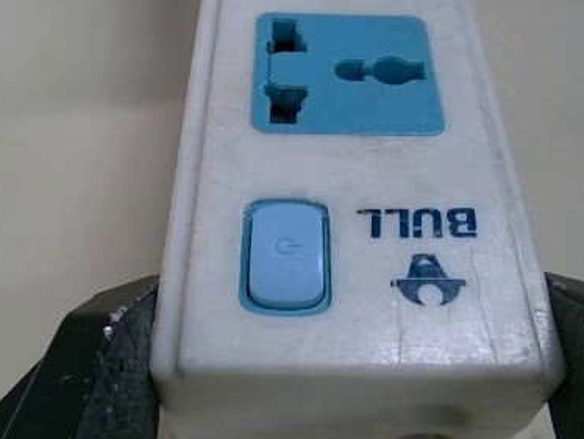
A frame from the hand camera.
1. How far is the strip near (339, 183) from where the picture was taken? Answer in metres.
Roughly 0.096 m from the viewpoint.
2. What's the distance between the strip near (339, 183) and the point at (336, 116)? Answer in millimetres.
Roughly 15 mm.
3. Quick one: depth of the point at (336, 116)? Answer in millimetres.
Close to 105 mm.
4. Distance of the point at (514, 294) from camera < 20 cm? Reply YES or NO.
YES
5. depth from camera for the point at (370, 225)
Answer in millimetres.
About 91 mm.
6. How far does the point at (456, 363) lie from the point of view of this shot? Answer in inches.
The depth is 3.1 in.
